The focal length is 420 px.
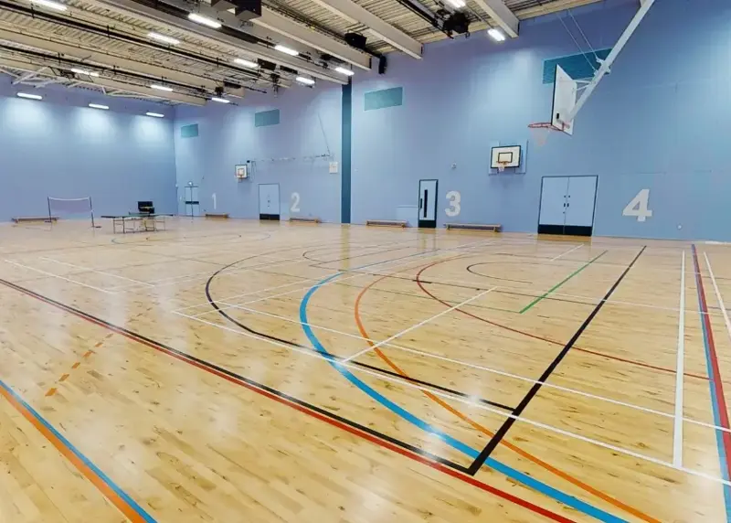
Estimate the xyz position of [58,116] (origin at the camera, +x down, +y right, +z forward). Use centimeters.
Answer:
(-756, -1605, 2184)

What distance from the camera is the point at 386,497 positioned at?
79.0 inches

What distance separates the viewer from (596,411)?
280 centimetres

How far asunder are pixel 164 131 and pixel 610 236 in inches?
1013

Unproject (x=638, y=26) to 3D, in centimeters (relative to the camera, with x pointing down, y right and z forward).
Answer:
(-729, 848, 1302)

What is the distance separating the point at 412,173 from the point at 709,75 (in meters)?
9.93

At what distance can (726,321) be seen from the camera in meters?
4.93

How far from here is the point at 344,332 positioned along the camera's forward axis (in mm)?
4371

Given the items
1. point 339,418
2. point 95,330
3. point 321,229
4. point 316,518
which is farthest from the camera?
point 321,229

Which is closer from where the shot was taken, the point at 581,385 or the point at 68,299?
the point at 581,385

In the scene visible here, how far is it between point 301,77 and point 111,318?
16.8 meters

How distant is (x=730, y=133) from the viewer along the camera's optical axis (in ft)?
39.9

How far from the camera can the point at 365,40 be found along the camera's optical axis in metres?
16.0

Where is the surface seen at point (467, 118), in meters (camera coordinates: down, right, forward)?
(-5.56, 3.96, 16.28)

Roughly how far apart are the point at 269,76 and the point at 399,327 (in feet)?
61.6

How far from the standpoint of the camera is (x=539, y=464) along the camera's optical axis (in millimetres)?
2258

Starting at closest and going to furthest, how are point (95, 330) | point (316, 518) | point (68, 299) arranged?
1. point (316, 518)
2. point (95, 330)
3. point (68, 299)

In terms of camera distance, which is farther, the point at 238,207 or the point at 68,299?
the point at 238,207

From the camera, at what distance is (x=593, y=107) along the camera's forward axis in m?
13.9

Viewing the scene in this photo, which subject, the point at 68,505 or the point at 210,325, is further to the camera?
the point at 210,325

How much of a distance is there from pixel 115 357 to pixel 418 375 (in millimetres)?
2655

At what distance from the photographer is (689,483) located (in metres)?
2.11

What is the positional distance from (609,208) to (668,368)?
40.1 ft
